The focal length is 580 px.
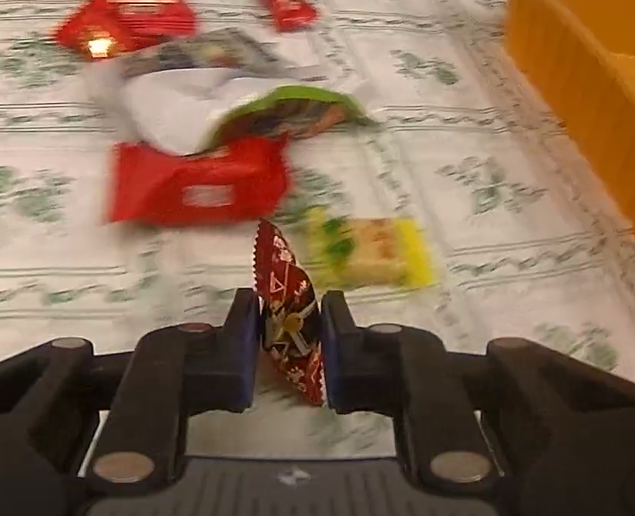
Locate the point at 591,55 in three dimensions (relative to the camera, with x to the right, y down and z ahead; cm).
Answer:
(13.4, -9.3, 24.4)

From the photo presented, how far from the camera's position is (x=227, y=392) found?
9.6 cm

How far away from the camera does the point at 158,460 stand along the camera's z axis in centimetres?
6.5

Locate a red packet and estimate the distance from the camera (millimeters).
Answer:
(200, 186), 186 millimeters

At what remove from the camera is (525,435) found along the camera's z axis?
0.253 feet

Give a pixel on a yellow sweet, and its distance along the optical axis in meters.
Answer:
(374, 254), 0.201 meters

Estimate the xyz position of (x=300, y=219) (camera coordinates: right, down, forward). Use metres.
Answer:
(-0.006, -0.014, 0.217)

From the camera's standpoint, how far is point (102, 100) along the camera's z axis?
22.9cm

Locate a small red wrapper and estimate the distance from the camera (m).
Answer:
[289, 308], 0.145 m

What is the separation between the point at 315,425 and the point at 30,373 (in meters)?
0.101

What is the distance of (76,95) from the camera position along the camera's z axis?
227 millimetres

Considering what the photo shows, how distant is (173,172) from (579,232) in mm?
181

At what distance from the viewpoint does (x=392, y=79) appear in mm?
285

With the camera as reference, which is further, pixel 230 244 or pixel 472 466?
pixel 230 244

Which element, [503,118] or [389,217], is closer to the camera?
[389,217]

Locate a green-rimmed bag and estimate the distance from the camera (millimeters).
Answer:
(231, 115), 181 millimeters

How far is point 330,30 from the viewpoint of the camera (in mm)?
301

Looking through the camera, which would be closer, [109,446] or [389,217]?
[109,446]

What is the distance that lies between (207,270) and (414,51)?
188 millimetres

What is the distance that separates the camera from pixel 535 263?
231 millimetres

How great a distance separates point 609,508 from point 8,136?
0.748ft
